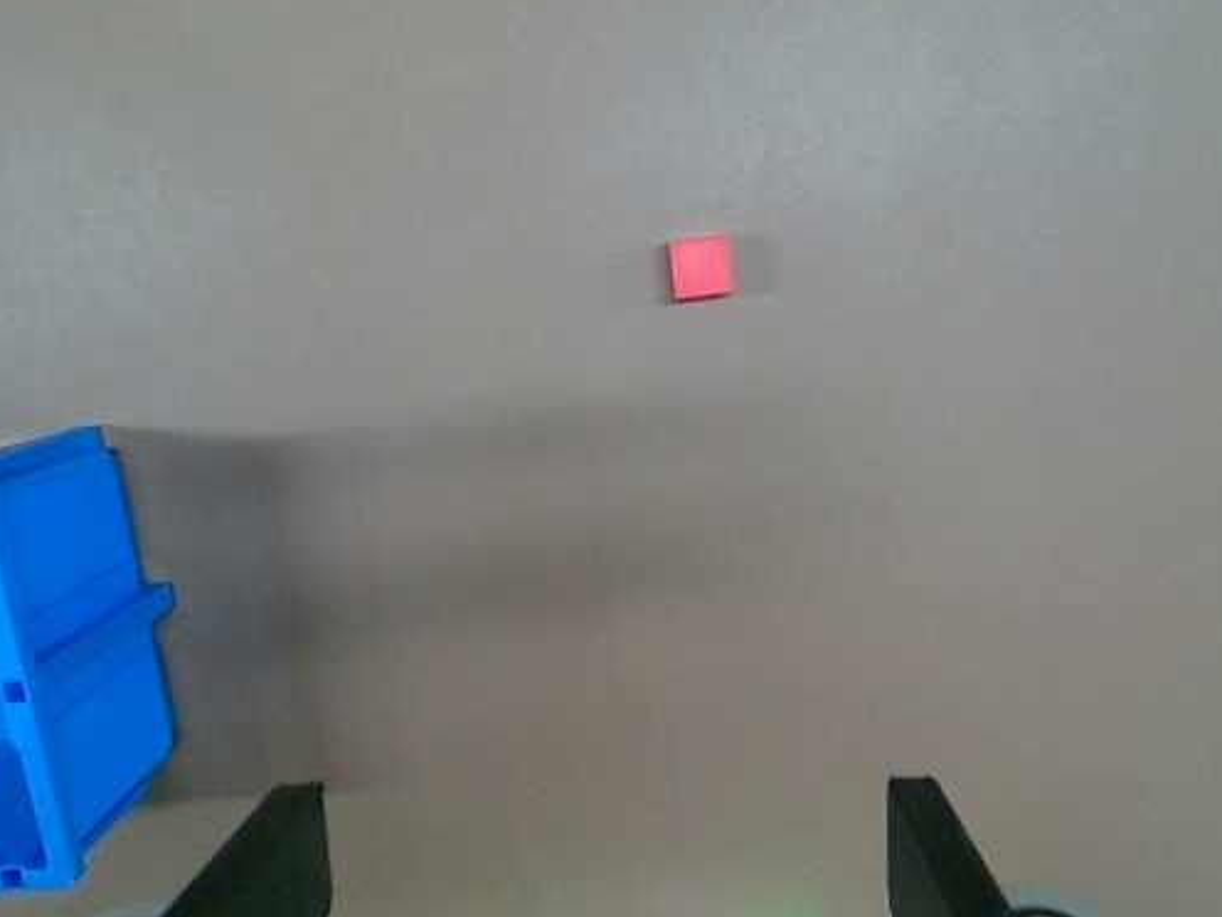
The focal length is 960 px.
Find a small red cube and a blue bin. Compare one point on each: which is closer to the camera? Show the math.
Small red cube: at (700, 260), depth ≈ 57.0 cm
Blue bin: at (20, 691), depth ≈ 51.6 cm
Depths: 51.6 < 57.0
Closer to the camera: blue bin
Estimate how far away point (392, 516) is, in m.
0.646
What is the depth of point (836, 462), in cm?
62.6
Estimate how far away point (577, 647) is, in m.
0.661
